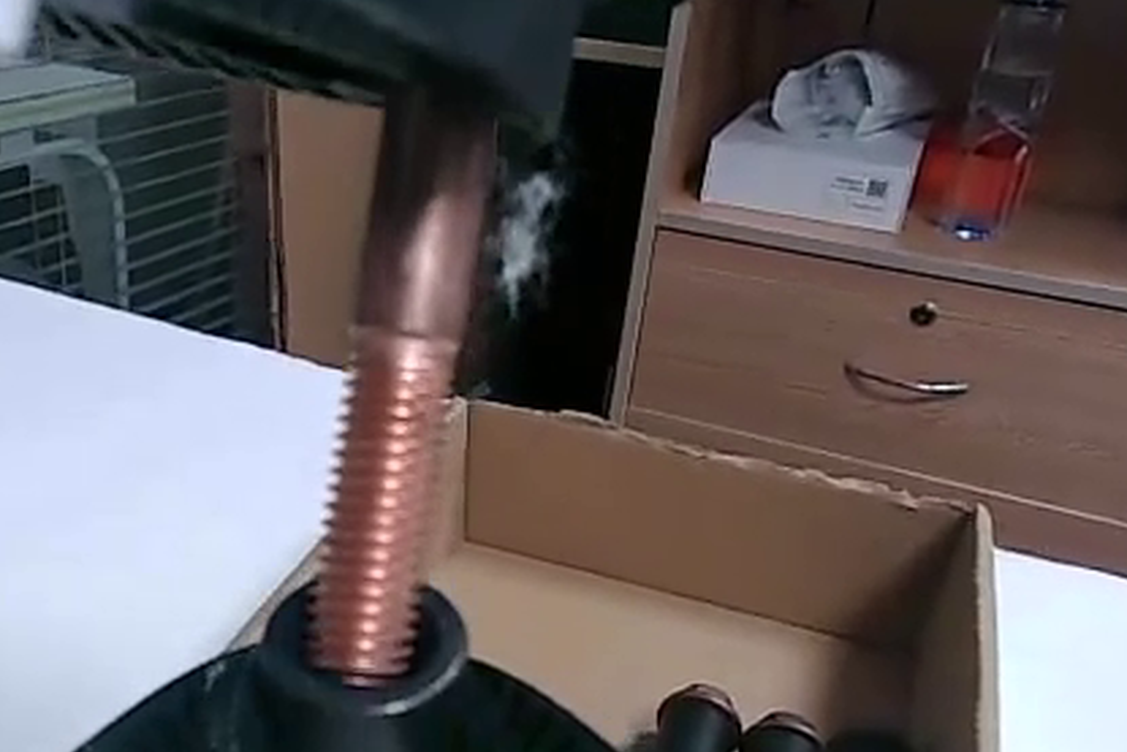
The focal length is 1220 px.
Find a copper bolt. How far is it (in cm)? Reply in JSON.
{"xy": [435, 150], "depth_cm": 11.3}
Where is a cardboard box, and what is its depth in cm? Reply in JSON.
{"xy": [854, 183], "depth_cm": 108.5}
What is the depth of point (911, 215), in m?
1.131
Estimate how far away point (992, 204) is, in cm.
108.5
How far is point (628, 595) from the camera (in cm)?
37.7
